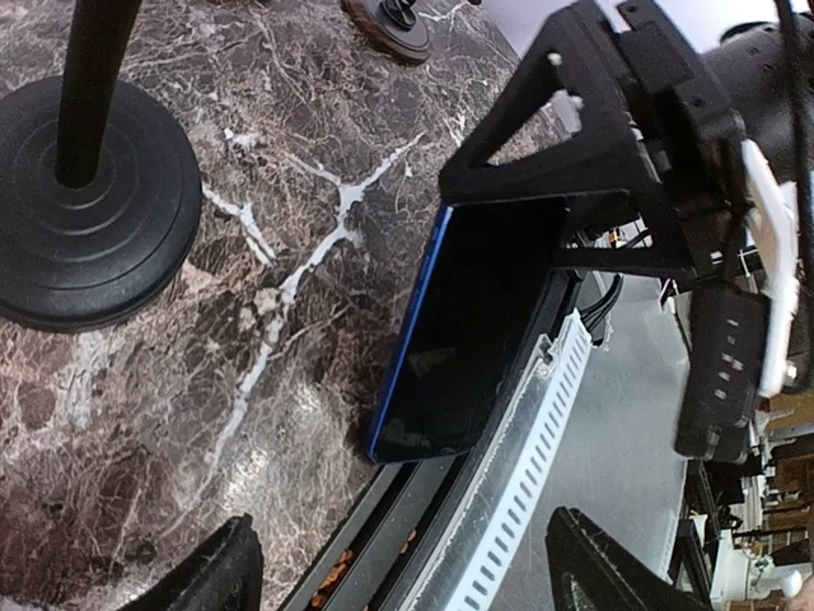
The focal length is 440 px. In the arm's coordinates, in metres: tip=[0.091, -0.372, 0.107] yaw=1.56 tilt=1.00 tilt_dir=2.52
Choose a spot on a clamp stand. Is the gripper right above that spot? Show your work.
Clamp stand: pixel (99, 178)
Going straight down, the gripper lands at: (248, 500)
Error right in the picture: about -0.082 m
Error up in the picture: about 0.111 m
Picture right, in the arm's axes = (cos(yaw), sin(yaw)) = (cos(1.56), sin(1.56)) = (0.011, 1.000)
Picture up, in the arm's axes = (-sin(yaw), cos(yaw)) = (-1.000, 0.011)
Move = error right * picture right + error up * picture up = -0.082 * (0.011, 1.000) + 0.111 * (-1.000, 0.011) = (-0.112, -0.081) m
Target = tip + move = (0.091, -0.372) + (-0.112, -0.081) = (-0.021, -0.453) m
Length of the move = sqrt((-0.112)^2 + (-0.081)^2) = 0.138 m
Lined up (within 0.02 m)? 0.138 >= 0.02, so no
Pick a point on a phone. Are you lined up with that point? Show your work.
Phone: pixel (485, 273)
Going straight down, the gripper lands at: (248, 500)
Error right in the picture: about 0.066 m
Error up in the picture: about 0.094 m
Picture right, in the arm's axes = (cos(yaw), sin(yaw)) = (cos(1.56), sin(1.56)) = (0.011, 1.000)
Picture up, in the arm's axes = (-sin(yaw), cos(yaw)) = (-1.000, 0.011)
Move = error right * picture right + error up * picture up = 0.066 * (0.011, 1.000) + 0.094 * (-1.000, 0.011) = (-0.093, 0.067) m
Target = tip + move = (0.091, -0.372) + (-0.093, 0.067) = (-0.002, -0.305) m
Length of the move = sqrt((-0.093)^2 + 0.067^2) = 0.115 m
Lined up (within 0.02 m)? 0.115 >= 0.02, so no
